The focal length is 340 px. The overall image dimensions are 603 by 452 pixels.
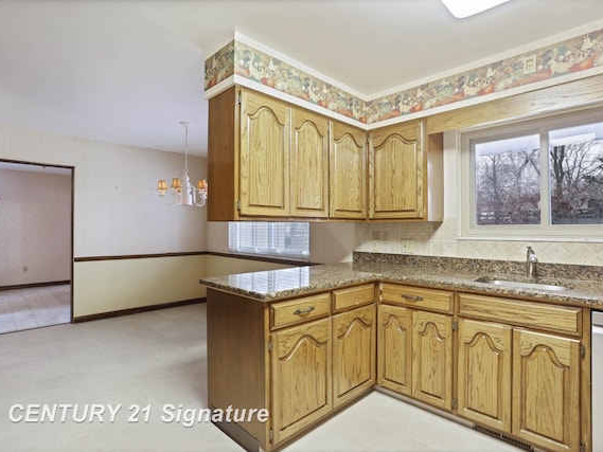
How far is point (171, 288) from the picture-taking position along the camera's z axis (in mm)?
5499

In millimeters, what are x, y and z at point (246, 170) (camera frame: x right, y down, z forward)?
(-343, -346, 2169)

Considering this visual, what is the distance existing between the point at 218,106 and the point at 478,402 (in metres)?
2.47

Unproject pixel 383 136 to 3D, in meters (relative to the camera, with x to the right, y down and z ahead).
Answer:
(0.71, -0.78, 2.94)

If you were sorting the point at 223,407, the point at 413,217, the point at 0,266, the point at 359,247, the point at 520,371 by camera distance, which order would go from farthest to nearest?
the point at 0,266, the point at 359,247, the point at 413,217, the point at 223,407, the point at 520,371

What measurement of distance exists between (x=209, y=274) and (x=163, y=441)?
154 inches

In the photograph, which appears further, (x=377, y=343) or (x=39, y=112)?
(x=39, y=112)

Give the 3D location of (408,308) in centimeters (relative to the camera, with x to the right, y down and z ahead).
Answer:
(74, 57, 233)

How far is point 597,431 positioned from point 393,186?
194cm

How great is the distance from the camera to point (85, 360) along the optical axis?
10.9 feet

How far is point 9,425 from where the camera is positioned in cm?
229

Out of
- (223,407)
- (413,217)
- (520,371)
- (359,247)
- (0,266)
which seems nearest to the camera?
(520,371)

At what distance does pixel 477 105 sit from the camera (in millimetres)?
2382

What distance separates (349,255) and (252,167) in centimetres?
159

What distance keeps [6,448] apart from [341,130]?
3004 millimetres

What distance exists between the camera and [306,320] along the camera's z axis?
6.72 feet

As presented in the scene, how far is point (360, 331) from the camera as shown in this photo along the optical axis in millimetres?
2399

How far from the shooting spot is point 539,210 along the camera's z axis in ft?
7.90

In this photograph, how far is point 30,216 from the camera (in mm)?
7245

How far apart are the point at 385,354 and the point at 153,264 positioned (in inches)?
159

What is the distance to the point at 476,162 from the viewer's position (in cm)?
275

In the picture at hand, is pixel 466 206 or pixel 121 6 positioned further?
pixel 466 206

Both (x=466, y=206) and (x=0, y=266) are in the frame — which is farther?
(x=0, y=266)
